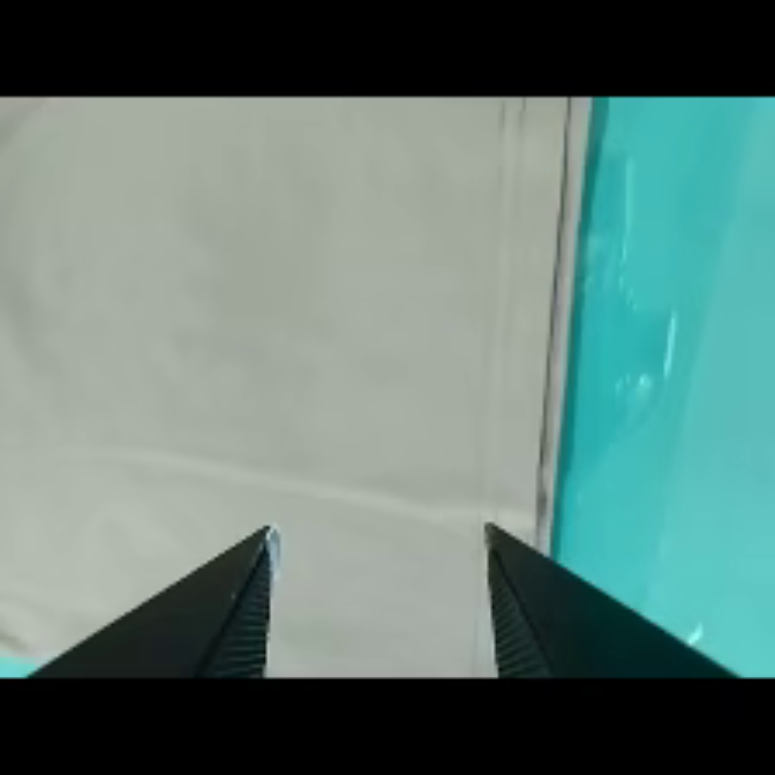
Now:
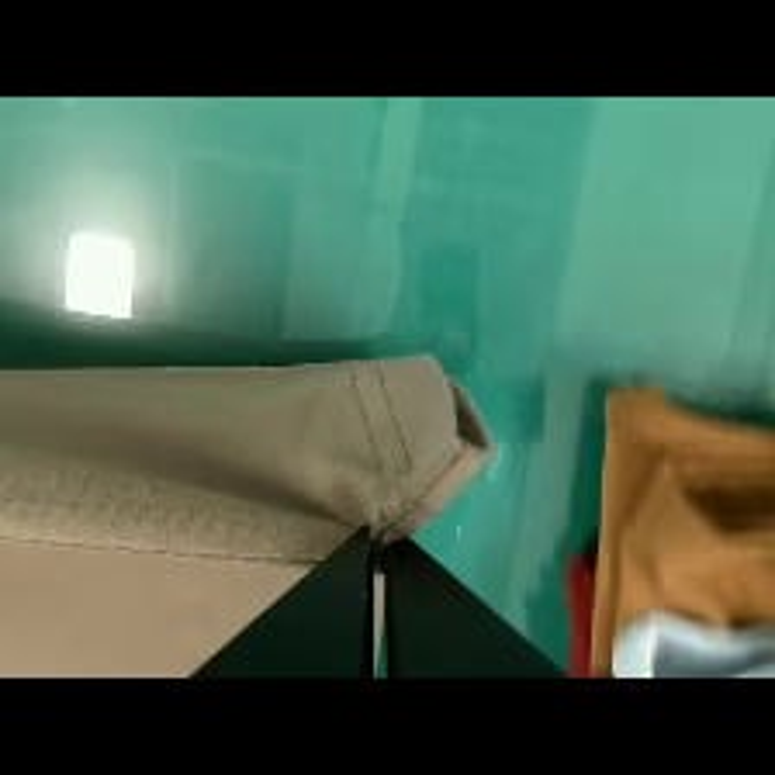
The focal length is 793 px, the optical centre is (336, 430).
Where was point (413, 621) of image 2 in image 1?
on the gripper
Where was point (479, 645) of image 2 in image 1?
on the gripper
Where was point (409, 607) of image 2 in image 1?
on the gripper
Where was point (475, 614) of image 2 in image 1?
on the gripper
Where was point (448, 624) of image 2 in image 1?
on the gripper
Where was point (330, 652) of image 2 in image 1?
on the gripper
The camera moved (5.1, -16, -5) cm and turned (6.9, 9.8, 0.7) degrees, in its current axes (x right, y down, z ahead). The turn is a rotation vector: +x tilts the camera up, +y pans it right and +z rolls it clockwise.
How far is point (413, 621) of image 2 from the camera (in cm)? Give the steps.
Same point in image 1: it moves with the camera, so can't triangulate
Depth by eye ≈ 12.4 cm
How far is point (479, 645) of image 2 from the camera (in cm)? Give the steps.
Same point in image 1: it moves with the camera, so can't triangulate
Depth by eye ≈ 11.4 cm
